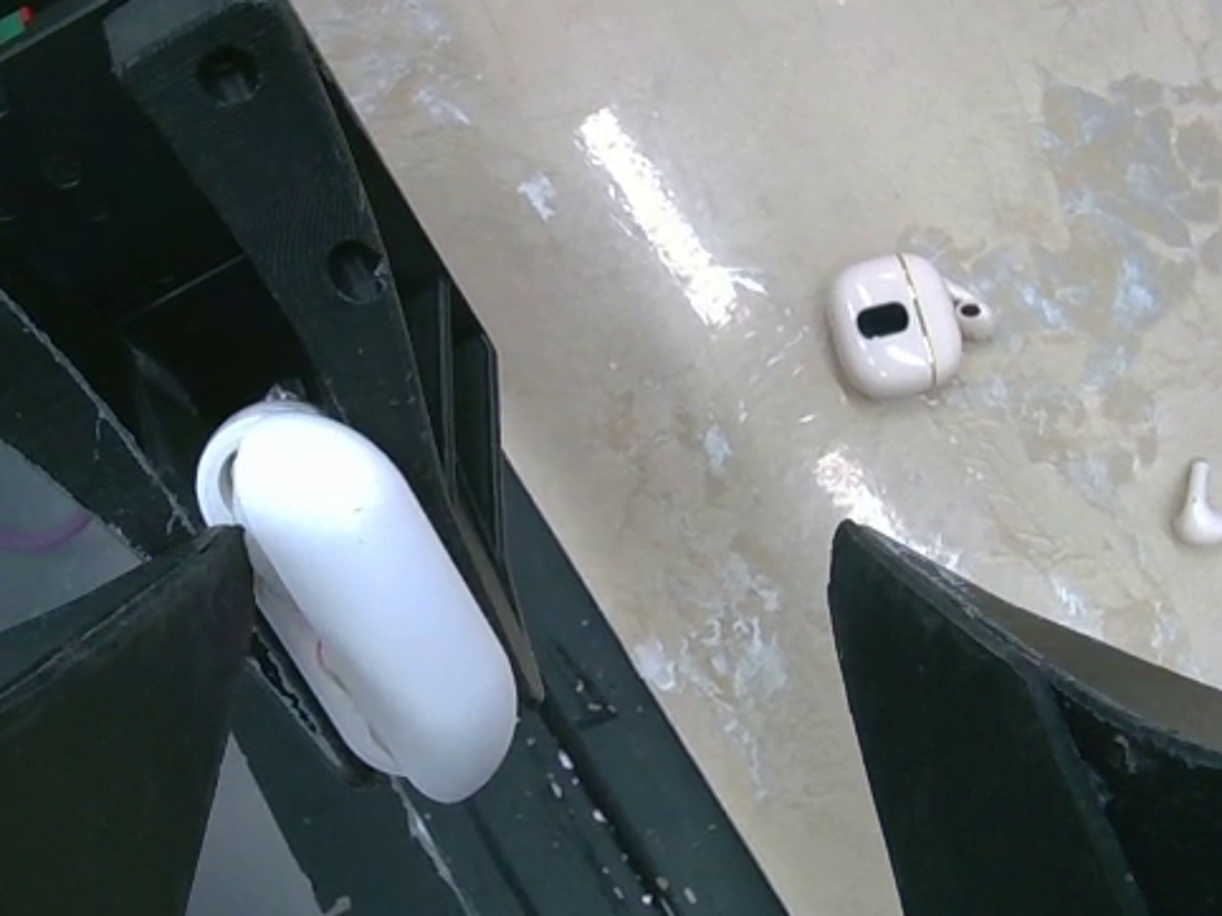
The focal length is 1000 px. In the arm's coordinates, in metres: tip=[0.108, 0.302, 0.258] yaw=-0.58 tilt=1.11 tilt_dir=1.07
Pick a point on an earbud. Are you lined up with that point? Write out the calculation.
Earbud: at (1203, 525)
Where the gripper would land if lowered straight down: (641, 618)
Gap right in the image ~ 0.201 m
Gap up in the image ~ 0.031 m
Image right, in the arm's axes = (cos(yaw), sin(yaw)) = (cos(-0.58), sin(-0.58)) = (0.836, -0.548)
Image up, in the arm's axes = (-sin(yaw), cos(yaw)) = (0.548, 0.836)
Move = gap right * image right + gap up * image up = 0.201 * (0.836, -0.548) + 0.031 * (0.548, 0.836) = (0.185, -0.084) m
Goal = tip + move = (0.108, 0.302) + (0.185, -0.084) = (0.293, 0.218) m
Distance to move = sqrt(0.185**2 + (-0.084)**2) = 0.203 m
Lined up (within 0.02 m)? 0.203 >= 0.02, so no
